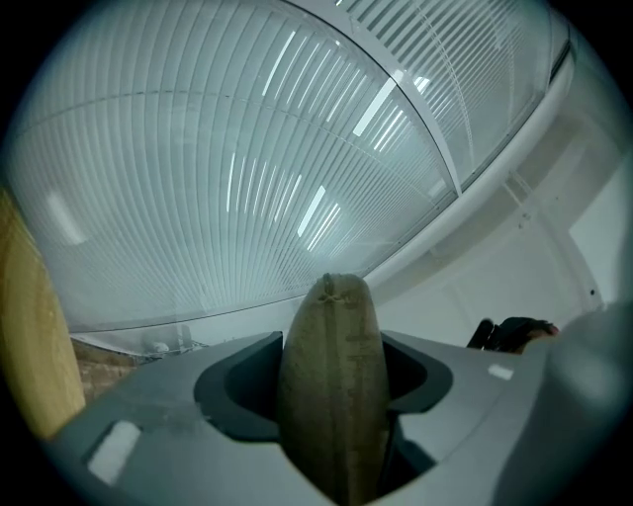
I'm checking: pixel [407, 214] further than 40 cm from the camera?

Yes

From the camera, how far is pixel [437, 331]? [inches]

64.9 in

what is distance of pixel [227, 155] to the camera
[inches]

8.4 in

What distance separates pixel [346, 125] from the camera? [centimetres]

24.5 cm

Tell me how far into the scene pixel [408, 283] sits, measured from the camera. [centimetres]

202.6 cm

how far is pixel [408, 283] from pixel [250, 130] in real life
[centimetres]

241.8 cm

